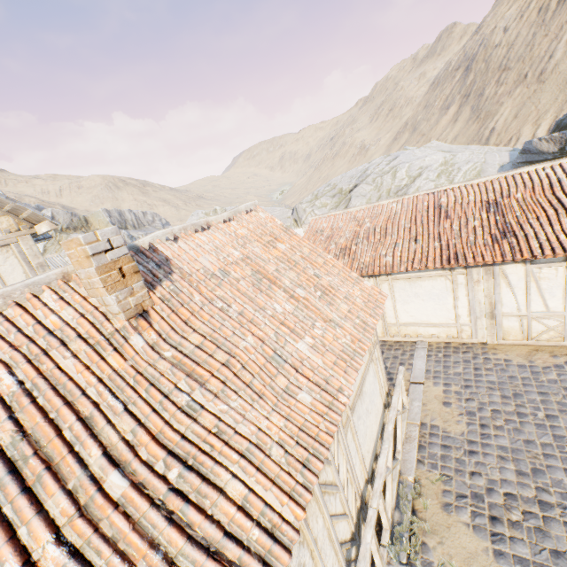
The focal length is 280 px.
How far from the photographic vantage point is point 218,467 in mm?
3018

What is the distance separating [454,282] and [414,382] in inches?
127

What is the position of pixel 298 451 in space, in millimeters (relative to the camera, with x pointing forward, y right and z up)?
(3477, 179, -2059)

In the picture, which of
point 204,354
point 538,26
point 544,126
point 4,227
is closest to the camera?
point 204,354

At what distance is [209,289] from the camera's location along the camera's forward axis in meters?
4.89

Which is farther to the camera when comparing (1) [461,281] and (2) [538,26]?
(2) [538,26]

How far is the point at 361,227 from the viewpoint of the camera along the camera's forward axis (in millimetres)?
10820

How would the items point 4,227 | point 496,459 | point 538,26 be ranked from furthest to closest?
point 538,26 > point 4,227 > point 496,459

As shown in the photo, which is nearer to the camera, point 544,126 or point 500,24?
point 544,126

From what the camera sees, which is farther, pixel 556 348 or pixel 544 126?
pixel 544 126

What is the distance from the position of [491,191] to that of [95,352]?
11172mm

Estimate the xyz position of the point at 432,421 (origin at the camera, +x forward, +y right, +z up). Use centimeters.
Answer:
(691, 364, -336)

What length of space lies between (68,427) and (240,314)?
99.6 inches

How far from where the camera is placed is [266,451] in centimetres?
335

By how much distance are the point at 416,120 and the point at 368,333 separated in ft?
221

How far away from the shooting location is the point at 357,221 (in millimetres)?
11164

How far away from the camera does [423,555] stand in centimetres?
471

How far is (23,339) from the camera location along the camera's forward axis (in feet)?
10.3

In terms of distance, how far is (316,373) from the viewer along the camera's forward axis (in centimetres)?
453

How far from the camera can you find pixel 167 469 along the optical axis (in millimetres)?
2869

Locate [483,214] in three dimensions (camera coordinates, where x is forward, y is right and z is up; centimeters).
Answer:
(837, 590, 203)

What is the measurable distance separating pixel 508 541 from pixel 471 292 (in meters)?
5.82

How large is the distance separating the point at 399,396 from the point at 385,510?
2239mm
